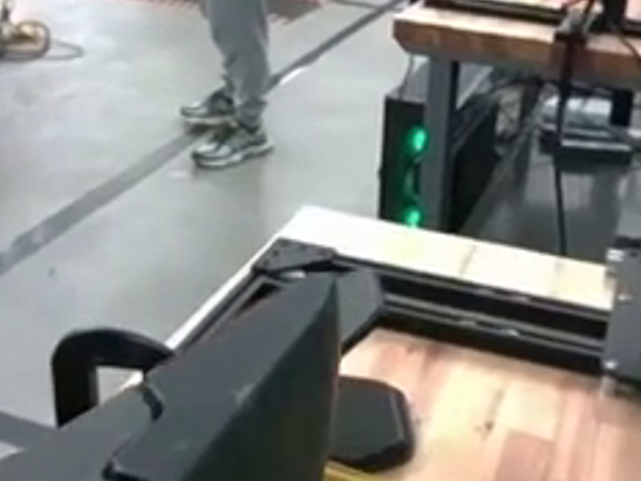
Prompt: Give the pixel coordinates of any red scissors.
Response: no red scissors visible

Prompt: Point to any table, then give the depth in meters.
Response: x=521, y=42, 1.68m

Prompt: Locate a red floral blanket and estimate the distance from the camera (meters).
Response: no red floral blanket in this image

